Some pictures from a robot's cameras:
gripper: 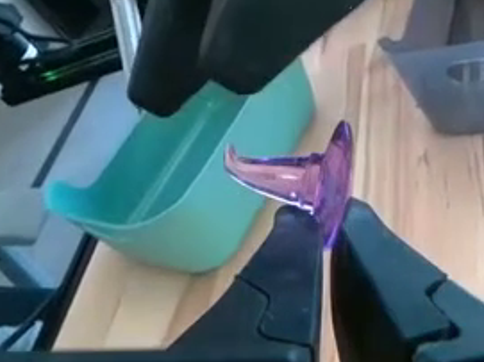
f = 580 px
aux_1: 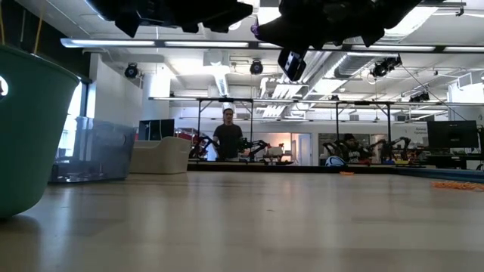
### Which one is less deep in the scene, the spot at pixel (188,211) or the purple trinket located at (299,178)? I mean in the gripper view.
That would be the purple trinket located at (299,178).

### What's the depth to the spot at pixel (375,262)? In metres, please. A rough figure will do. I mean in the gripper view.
Roughly 0.08 metres.

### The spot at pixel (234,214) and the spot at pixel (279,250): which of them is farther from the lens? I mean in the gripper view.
The spot at pixel (234,214) is deeper.

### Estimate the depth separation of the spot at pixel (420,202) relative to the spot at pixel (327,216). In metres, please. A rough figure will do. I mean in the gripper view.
It's 0.26 metres farther away.

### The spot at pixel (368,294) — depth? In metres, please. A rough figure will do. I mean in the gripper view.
Maybe 0.07 metres.

